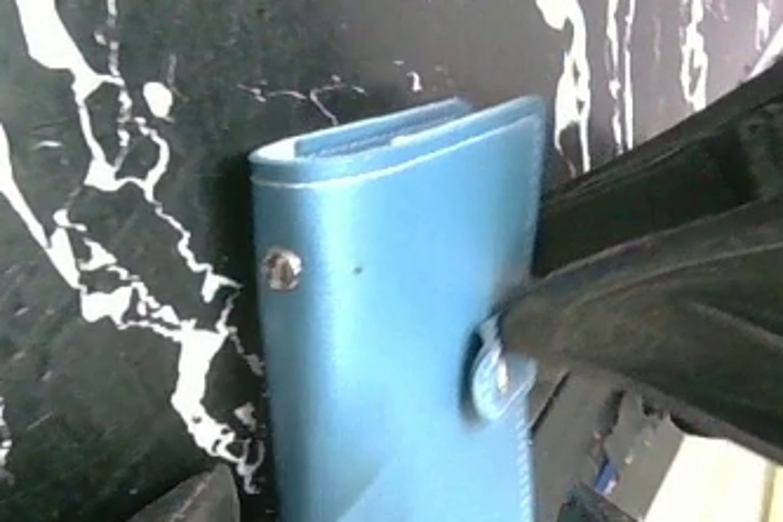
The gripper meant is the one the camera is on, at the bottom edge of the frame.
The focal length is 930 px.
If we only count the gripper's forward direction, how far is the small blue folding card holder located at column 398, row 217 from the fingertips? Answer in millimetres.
The small blue folding card holder located at column 398, row 217 is 32 millimetres ahead.

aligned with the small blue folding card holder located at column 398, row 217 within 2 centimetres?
no

